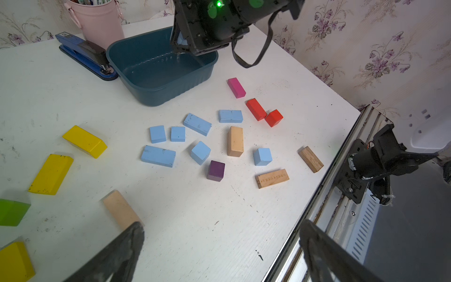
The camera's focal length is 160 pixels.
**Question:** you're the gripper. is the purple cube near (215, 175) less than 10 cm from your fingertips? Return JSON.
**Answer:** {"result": false}

